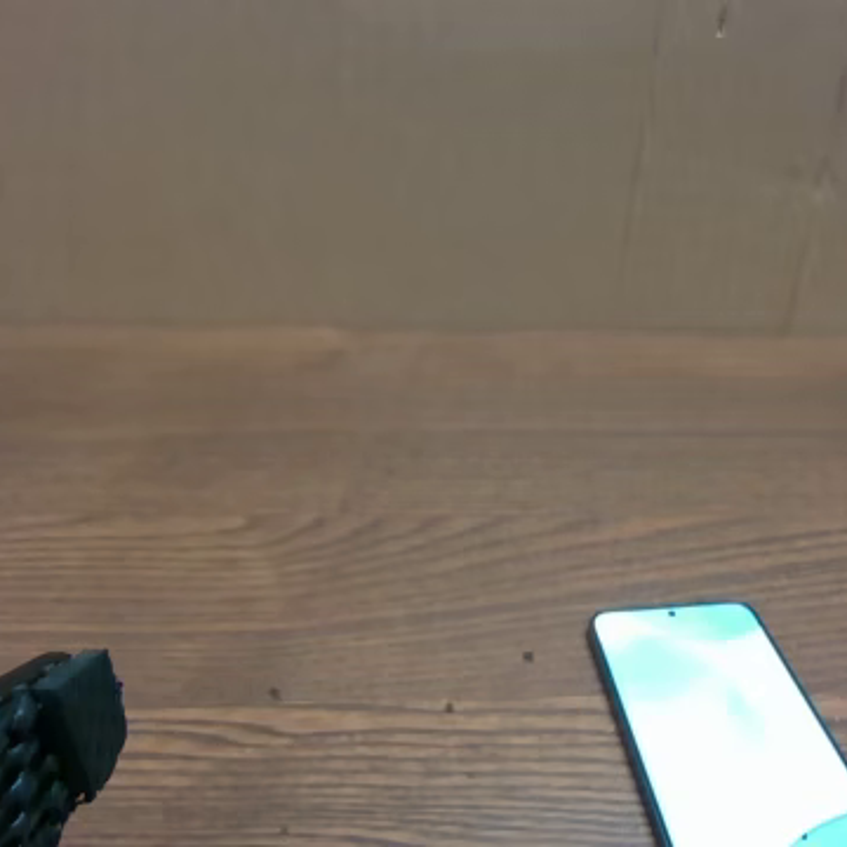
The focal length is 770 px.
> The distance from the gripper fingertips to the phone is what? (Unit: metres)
0.217
